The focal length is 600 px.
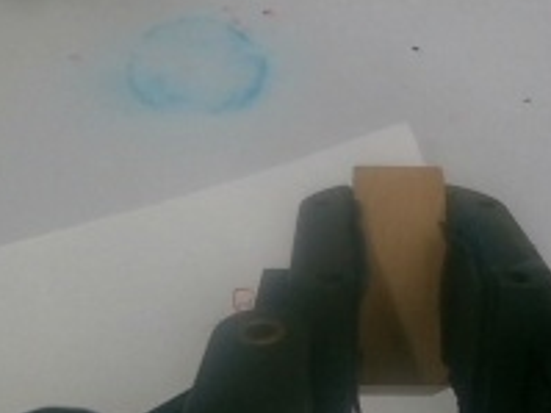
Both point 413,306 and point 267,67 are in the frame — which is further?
point 267,67

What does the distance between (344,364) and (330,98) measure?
5.76 inches

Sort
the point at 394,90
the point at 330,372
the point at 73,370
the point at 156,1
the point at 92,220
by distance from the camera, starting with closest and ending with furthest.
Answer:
the point at 330,372, the point at 73,370, the point at 92,220, the point at 394,90, the point at 156,1

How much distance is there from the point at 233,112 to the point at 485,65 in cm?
9.5

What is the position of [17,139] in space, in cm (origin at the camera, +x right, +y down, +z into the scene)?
(-8.1, -2.1, 20.3)

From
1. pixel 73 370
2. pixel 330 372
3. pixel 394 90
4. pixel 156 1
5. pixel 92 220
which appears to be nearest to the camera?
pixel 330 372

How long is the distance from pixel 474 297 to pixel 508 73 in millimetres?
163

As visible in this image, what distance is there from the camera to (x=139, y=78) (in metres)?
0.21

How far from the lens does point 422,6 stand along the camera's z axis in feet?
0.76

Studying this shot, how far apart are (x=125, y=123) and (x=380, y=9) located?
105 mm

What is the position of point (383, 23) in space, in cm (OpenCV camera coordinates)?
(4.2, -7.0, 22.8)

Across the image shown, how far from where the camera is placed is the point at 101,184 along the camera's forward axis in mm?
195

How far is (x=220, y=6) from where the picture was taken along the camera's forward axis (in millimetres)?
233

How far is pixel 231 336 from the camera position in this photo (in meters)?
0.07

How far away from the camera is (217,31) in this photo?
8.90 inches

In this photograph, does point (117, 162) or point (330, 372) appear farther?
point (117, 162)

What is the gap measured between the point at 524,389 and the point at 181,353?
0.11m

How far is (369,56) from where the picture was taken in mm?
220

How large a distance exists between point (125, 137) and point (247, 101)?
42mm

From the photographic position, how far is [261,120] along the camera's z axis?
206 mm

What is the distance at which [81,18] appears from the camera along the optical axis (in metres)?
0.23

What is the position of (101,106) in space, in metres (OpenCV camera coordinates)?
(-0.057, -0.033, 0.210)

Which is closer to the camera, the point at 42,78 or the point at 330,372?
the point at 330,372
